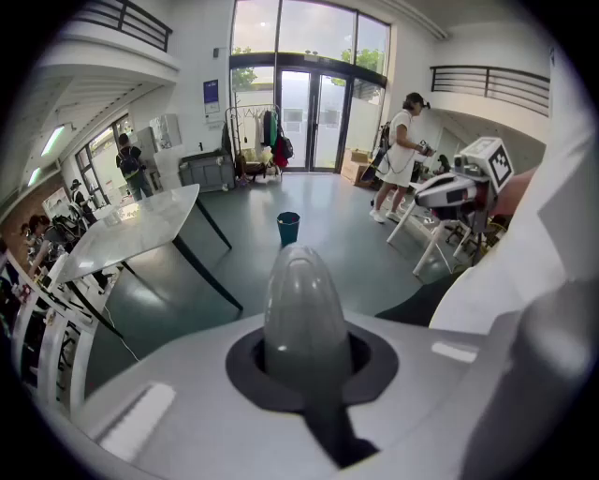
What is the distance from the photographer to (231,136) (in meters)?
2.178

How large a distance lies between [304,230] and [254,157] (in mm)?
2181

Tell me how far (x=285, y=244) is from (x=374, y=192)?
7.360 feet

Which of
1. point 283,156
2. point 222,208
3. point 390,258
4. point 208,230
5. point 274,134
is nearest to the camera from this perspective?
point 390,258

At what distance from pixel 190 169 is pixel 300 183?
7.066 feet

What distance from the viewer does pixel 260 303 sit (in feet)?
3.127

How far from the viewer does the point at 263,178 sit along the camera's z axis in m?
2.902

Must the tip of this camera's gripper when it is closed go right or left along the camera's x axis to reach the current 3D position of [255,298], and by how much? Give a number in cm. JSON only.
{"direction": "left", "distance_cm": 34.5}

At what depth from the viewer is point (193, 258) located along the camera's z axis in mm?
564

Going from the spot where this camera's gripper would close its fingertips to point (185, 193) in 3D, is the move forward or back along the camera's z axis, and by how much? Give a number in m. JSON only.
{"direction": "forward", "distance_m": 0.600}

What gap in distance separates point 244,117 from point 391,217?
309.2 cm

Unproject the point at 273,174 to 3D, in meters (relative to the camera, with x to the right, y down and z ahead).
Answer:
(-0.567, -1.351, 2.826)

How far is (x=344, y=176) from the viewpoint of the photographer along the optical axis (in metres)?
3.137

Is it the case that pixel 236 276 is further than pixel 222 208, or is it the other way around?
pixel 222 208

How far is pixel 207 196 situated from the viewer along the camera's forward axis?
2.282m

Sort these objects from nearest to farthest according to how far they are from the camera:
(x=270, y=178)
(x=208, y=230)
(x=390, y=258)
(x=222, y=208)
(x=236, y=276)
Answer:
(x=236, y=276)
(x=390, y=258)
(x=208, y=230)
(x=222, y=208)
(x=270, y=178)

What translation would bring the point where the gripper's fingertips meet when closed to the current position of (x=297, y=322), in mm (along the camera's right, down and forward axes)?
(-9, -16, -53)

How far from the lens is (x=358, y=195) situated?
241.7 centimetres

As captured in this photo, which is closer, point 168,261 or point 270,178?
point 168,261

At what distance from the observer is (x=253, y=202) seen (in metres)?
2.083

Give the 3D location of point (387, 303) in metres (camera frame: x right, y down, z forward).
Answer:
(0.672, 0.504, 0.947)

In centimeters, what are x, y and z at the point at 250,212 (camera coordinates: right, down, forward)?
(-68.6, -35.9, 185.9)

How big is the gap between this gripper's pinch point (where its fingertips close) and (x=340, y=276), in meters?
1.117

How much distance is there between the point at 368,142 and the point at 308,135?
150.2 centimetres

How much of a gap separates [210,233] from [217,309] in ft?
3.145

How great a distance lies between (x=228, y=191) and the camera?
2.402 meters

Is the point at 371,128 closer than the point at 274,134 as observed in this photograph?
No
